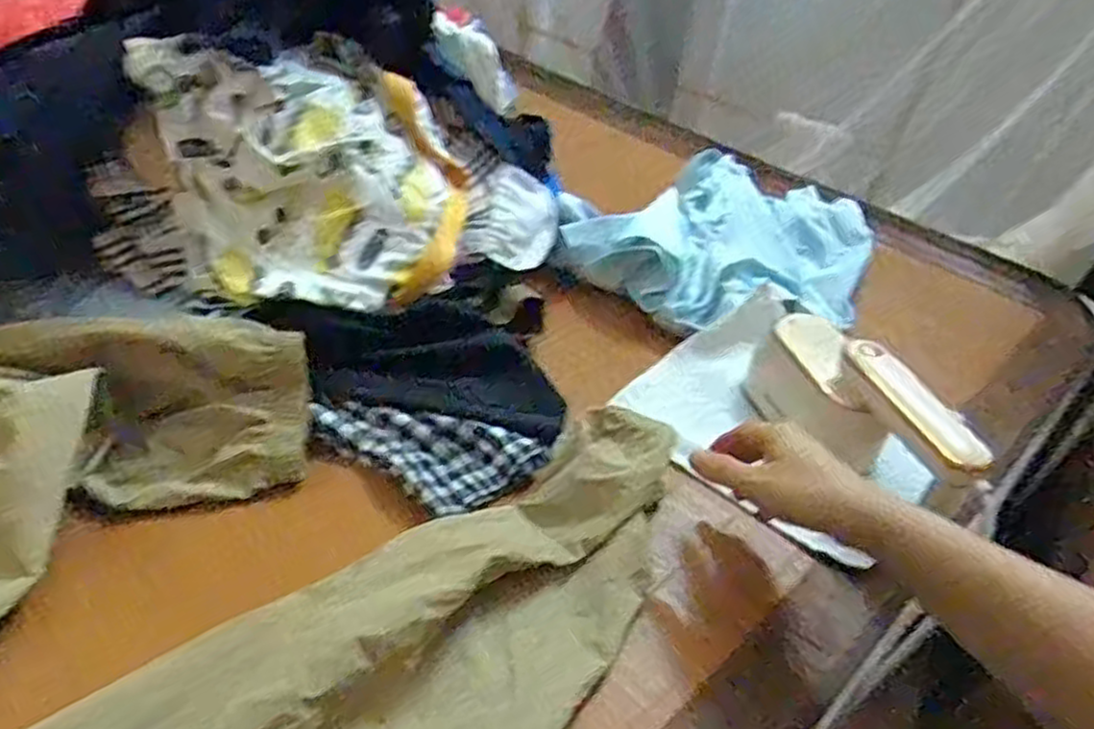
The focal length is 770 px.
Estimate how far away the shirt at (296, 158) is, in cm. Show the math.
Endpoints: (171, 178), (469, 178)
Real span ≈ 23.7 cm
Span in pixels = 469 - 171 = 298 px
Distance = focal length · real span / span in pixels = 770 · 23.7 / 298 = 61.2 cm
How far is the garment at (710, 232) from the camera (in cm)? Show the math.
Endpoints: (552, 250), (873, 234)
Real span ≈ 35.1 cm
Span in pixels = √((873 - 552)² + (250 - 234)²) = 321 px
Distance = focal length · real span / span in pixels = 770 · 35.1 / 321 = 84.2 cm
